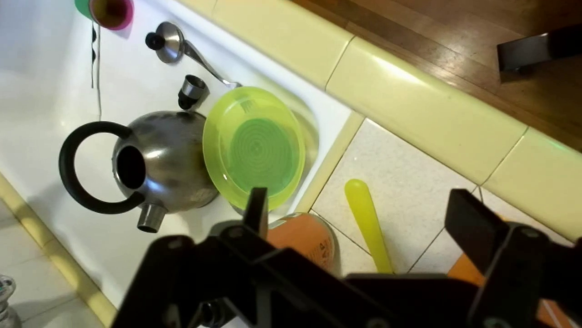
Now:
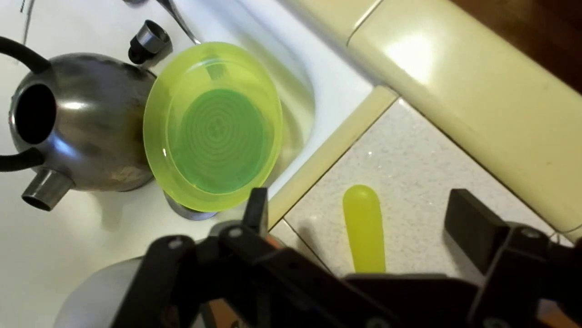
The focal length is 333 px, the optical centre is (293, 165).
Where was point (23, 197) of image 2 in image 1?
[138, 226]
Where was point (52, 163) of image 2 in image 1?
[150, 199]
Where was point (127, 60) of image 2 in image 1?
[178, 108]
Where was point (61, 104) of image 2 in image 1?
[146, 156]
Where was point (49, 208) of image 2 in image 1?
[156, 231]
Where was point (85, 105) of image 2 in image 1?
[161, 152]
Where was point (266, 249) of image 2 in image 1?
on the gripper
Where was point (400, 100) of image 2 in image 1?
[367, 119]
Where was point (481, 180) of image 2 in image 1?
[426, 161]
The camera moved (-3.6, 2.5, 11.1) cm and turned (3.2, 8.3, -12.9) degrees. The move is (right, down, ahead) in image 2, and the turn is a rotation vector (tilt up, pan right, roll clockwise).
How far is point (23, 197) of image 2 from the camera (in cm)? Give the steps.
In image 1: (138, 226)
Lens distortion: small
Corrected for the turn = (138, 226) rotated by (-3.2, -8.3, 12.9) degrees = (60, 206)
Parallax in x = 60 - 23 = 37 px
Pixels from centre = 60 - 293 = -233 px
Depth = (focal length * move right - pixels from centre * move ahead) / parallax = (333 * (-3.6) - (-233) * 11.1) / 37 = (-1198.8 - (-2586.3)) / 37 = 1387.5 / 37 = 37.5 cm
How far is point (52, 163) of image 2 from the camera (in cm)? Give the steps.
In image 1: (150, 199)
Lens distortion: small
Corrected for the turn = (150, 199) rotated by (-3.2, -8.3, 12.9) degrees = (81, 180)
Parallax in x = 81 - 52 = 29 px
Pixels from centre = 81 - 293 = -212 px
Depth = (focal length * move right - pixels from centre * move ahead) / parallax = (333 * (-3.6) - (-212) * 11.1) / 29 = (-1198.8 - (-2353.2)) / 29 = 1154.4 / 29 = 39.8 cm
